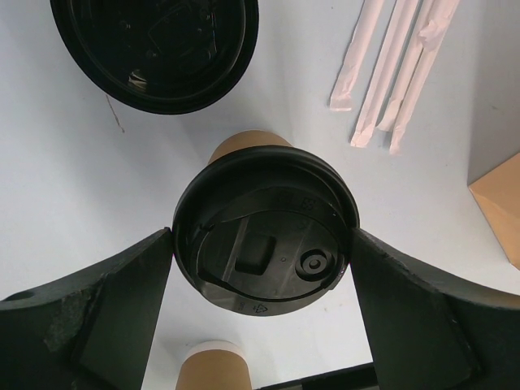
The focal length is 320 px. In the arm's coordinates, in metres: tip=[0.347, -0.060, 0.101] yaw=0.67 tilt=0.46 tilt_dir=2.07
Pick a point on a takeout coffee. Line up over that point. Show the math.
Takeout coffee: at (268, 263)
Where the gripper would land: (258, 235)
Error right in the picture ≈ 0.003 m
Error up in the picture ≈ -0.005 m
Picture right, in the arm's axes = (cos(yaw), sin(yaw)) = (cos(0.67), sin(0.67)) = (0.784, 0.621)
Picture up, in the arm's axes = (-sin(yaw), cos(yaw)) = (-0.621, 0.784)
Move = error right × picture right + error up × picture up = 0.003 × (0.784, 0.621) + (-0.005) × (-0.621, 0.784) = (0.005, -0.002) m
Target = tip + move = (0.347, -0.060) + (0.005, -0.002) = (0.352, -0.062) m
Length of the move = √(0.005² + (-0.002)²) = 0.005 m
Lined up already (within 0.02 m)? 0.005 < 0.02, so yes
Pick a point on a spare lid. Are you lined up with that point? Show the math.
Spare lid: at (155, 49)
Where the gripper would land: (258, 235)
Error right in the picture ≈ -0.048 m
Error up in the picture ≈ 0.081 m
Picture right, in the arm's axes = (cos(yaw), sin(yaw)) = (cos(0.67), sin(0.67)) = (0.784, 0.621)
Picture up, in the arm's axes = (-sin(yaw), cos(yaw)) = (-0.621, 0.784)
Move = error right × picture right + error up × picture up = -0.048 × (0.784, 0.621) + 0.081 × (-0.621, 0.784) = (-0.088, 0.034) m
Target = tip + move = (0.347, -0.060) + (-0.088, 0.034) = (0.259, -0.026) m
Length of the move = √((-0.088)² + 0.034²) = 0.094 m
Lined up (within 0.02 m)? 0.094 ≥ 0.02, so no
